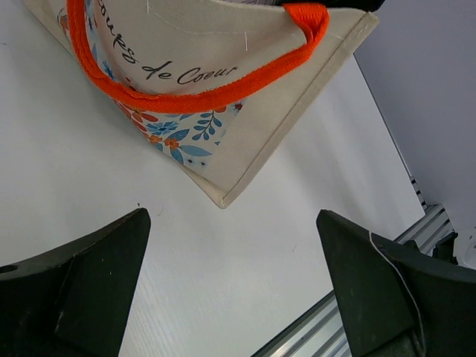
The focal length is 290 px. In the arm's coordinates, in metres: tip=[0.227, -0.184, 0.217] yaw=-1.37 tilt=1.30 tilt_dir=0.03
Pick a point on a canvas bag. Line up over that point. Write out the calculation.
Canvas bag: pixel (205, 55)
Where the gripper would land: (136, 258)
Offset right in the picture ≈ -0.018 m (measured parallel to the ground, though from here the point appears right of the landing spot)
Offset up in the picture ≈ 0.114 m
Picture right, in the arm's axes = (cos(yaw), sin(yaw)) = (cos(-1.37), sin(-1.37)) = (0.199, -0.980)
Picture up, in the arm's axes = (-sin(yaw), cos(yaw)) = (0.980, 0.199)
Move = offset right × picture right + offset up × picture up = -0.018 × (0.199, -0.980) + 0.114 × (0.980, 0.199) = (0.108, 0.040) m
Target = tip + move = (0.227, -0.184) + (0.108, 0.040) = (0.335, -0.144) m
Length of the move = √(0.108² + 0.040²) = 0.115 m
Lined up before the move (within 0.02 m)? 0.115 ≥ 0.02, so no
